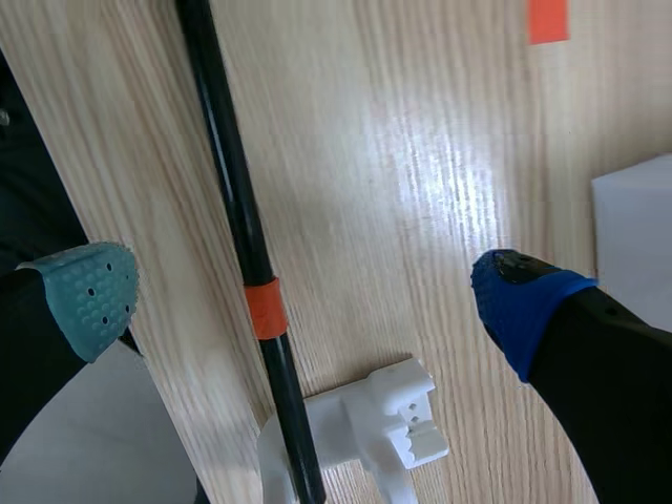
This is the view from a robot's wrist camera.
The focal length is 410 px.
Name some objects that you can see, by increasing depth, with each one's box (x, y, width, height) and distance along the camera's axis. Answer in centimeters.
- black rod: [175, 0, 151, 504], 13.4 cm
- white plastic bracket: [257, 358, 191, 146], 17.9 cm
- white box: [592, 154, 80, 177], 18.0 cm

